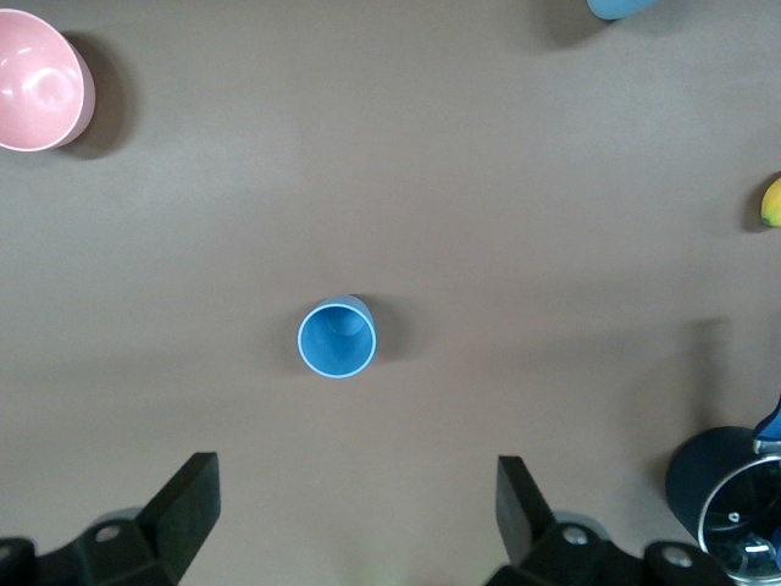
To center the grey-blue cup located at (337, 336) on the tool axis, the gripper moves 2.1 in left and 1.5 in down.
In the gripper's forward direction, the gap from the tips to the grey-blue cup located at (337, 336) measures 16.0 in.
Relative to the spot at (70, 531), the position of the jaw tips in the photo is higher.
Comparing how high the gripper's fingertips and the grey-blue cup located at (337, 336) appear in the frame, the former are lower.
